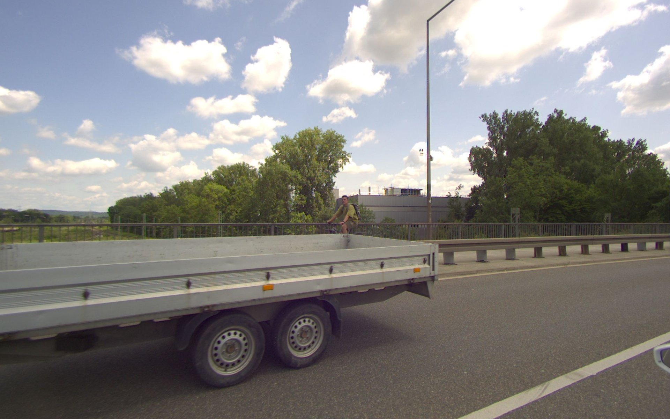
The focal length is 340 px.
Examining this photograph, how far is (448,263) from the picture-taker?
4.14 metres

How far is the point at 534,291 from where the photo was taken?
6374mm

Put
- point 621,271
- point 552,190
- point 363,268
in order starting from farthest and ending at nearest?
point 552,190 → point 621,271 → point 363,268

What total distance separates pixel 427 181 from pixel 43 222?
11.1 metres

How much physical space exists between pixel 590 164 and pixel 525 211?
76.1 ft

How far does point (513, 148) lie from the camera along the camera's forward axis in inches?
2923

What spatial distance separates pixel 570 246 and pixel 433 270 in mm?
13313

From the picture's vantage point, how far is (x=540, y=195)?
4917 cm

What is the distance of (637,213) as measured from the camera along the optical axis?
49.9 m

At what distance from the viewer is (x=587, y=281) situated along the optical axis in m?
7.31

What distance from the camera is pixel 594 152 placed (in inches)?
2717

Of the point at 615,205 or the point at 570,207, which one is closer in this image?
the point at 615,205

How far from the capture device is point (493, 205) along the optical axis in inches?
2017

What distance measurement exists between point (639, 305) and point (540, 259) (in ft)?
15.2

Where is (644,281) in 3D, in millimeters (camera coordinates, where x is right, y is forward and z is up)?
(6758, 7579, -1483)

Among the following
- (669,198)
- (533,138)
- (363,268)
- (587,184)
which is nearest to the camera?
(363,268)

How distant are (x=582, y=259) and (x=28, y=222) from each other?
14443 millimetres

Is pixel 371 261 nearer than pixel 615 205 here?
Yes

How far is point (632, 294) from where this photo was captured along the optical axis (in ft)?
21.1

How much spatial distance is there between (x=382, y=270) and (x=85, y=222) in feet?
22.8

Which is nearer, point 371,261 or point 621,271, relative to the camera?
point 371,261

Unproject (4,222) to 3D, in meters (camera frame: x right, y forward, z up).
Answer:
(-6.49, 6.69, -0.19)

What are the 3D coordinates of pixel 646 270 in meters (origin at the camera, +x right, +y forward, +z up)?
(8.08, 8.99, -1.48)
